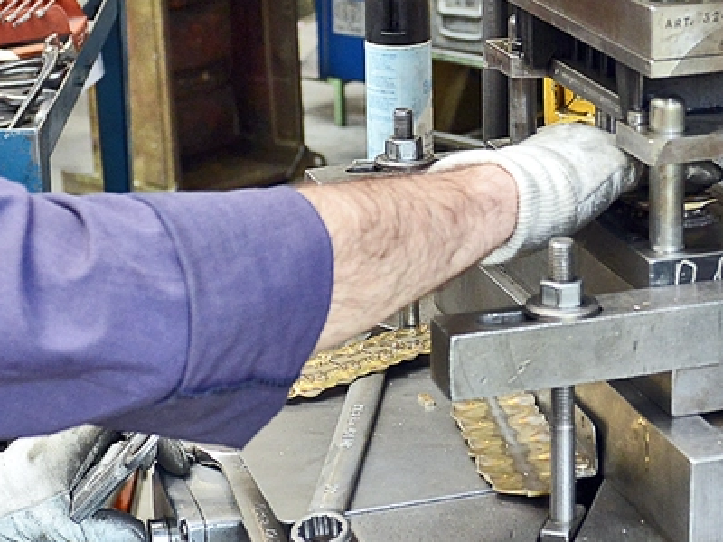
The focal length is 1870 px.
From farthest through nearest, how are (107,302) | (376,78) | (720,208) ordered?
(376,78) → (720,208) → (107,302)

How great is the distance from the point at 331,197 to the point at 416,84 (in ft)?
1.53

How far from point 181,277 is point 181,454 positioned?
0.41 meters

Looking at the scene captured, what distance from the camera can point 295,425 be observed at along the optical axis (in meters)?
1.33

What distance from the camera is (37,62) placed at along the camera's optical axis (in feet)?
7.59

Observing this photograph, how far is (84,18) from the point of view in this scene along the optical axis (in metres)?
2.53

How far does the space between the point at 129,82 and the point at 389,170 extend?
2236 millimetres

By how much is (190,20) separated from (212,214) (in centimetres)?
297

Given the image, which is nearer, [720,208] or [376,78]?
[720,208]

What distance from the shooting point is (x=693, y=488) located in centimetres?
102

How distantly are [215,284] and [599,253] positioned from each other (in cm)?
33

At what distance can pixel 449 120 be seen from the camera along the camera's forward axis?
11.9ft

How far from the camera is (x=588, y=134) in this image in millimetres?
1102

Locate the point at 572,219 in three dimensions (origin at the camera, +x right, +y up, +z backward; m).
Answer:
(0.12, 0.03, -1.08)

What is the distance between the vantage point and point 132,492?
1.79m

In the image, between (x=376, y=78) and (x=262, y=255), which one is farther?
(x=376, y=78)

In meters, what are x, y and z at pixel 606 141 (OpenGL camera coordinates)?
(0.14, 0.08, -1.10)

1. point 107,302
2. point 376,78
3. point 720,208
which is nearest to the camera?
point 107,302

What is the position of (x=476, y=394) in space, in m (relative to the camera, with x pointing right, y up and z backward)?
(0.06, -0.07, -1.00)

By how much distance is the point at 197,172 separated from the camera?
3.84 metres

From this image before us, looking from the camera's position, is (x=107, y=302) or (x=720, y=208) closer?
(x=107, y=302)

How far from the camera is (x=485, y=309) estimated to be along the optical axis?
1.08 m

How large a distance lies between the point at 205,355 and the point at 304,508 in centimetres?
31
